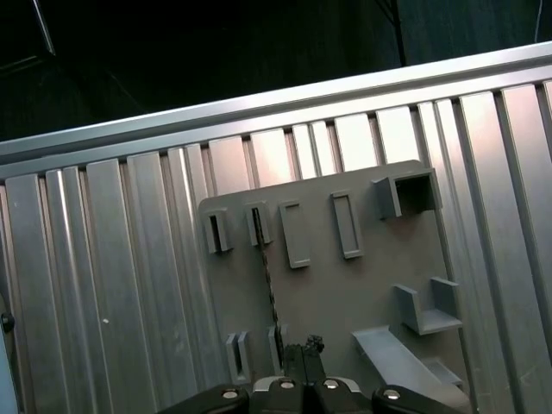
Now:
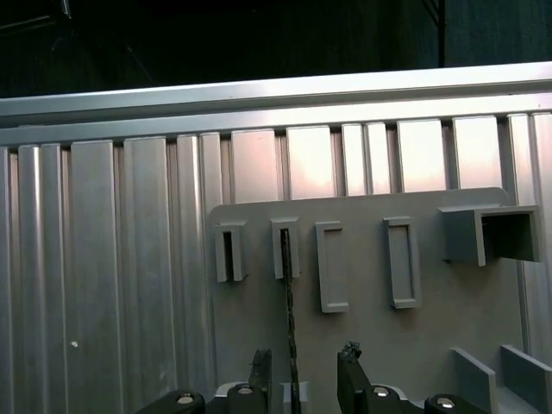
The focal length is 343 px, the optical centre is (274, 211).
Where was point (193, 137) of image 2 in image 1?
[180, 149]
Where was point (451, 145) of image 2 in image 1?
[377, 131]
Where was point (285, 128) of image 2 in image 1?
[249, 133]
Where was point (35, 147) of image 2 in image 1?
[59, 171]
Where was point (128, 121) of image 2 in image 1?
[128, 142]
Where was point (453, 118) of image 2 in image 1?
[376, 111]
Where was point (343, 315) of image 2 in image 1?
[308, 268]
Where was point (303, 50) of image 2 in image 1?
[273, 59]
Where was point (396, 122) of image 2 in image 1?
[333, 119]
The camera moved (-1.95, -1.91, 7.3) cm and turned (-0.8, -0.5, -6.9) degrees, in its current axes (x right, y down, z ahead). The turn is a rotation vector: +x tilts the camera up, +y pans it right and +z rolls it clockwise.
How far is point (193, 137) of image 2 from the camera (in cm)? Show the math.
Same point in image 1: (180, 149)
Lens distortion: small
Without the rotation = (180, 149) rotated by (0.8, 0.5, 6.9) degrees = (191, 134)
Parallax in y = 134 - 137 = -3 px, too small to triangulate
Estimated depth: about 24.4 cm
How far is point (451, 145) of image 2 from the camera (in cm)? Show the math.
Same point in image 1: (377, 131)
Lens distortion: small
Without the rotation = (377, 131) rotated by (0.8, 0.5, 6.9) degrees = (390, 139)
Parallax in x = 390 - 451 = -61 px
Pixels from centre = 390 - 274 = 116 px
Depth = (focal length * move right - pixels from centre * move ahead) / parallax = (343 * (-1.95) - 116 * 7.3) / (-61) = (-668.85 - 846.8) / (-61) = -1515.65 / (-61) = 24.8 cm
